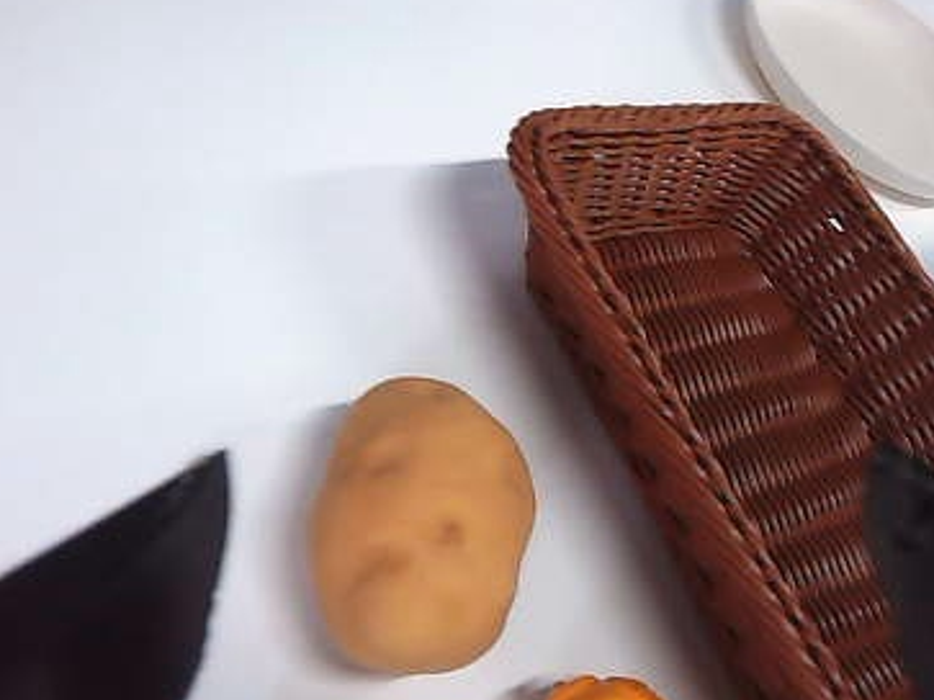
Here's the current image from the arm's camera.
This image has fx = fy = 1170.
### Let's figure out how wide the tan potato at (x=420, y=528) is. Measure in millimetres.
Around 60 mm, I'd say.

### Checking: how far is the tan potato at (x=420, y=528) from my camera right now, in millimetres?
318 mm.

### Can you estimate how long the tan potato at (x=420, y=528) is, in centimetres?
8.4 cm end to end.

